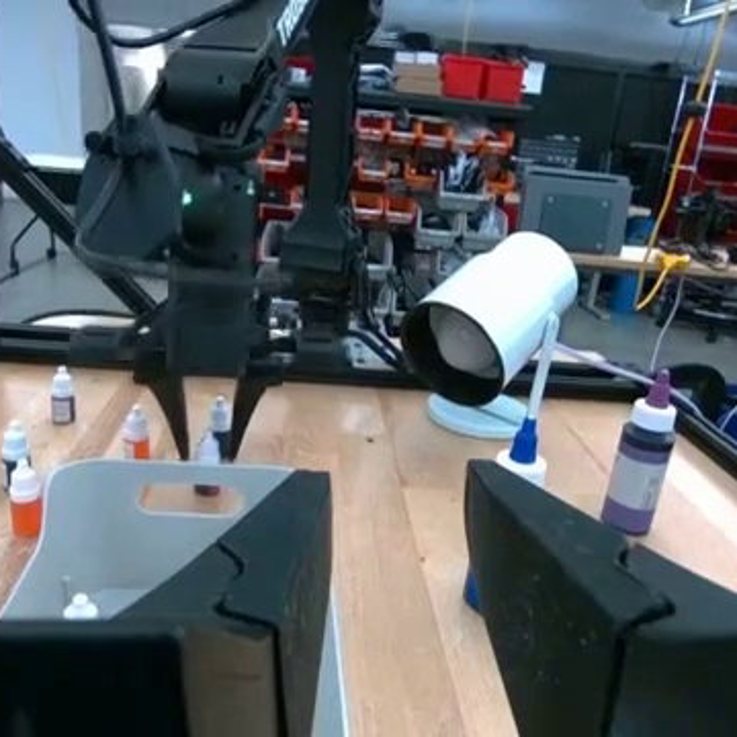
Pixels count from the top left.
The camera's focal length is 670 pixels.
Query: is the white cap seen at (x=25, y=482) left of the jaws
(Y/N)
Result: Y
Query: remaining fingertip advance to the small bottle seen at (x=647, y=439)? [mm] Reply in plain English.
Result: Projected onto the approach axis, the distance from the fingertips to the small bottle seen at (x=647, y=439) comes to 309 mm.
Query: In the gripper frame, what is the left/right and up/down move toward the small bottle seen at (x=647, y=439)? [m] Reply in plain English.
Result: Aligning the claw with the small bottle seen at (x=647, y=439) in gripper coordinates takes 0.20 m right and 0.15 m down.
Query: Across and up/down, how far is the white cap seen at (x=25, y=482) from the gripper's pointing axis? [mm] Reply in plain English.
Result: The in-plane displacement from the gripper axis to the white cap seen at (x=25, y=482) amounts to 201 mm left and 150 mm down.
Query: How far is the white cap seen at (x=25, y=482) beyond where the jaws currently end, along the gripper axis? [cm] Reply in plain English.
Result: Only counting the approach direction, the white cap seen at (x=25, y=482) is forward of the fingertip plane by 26 cm.
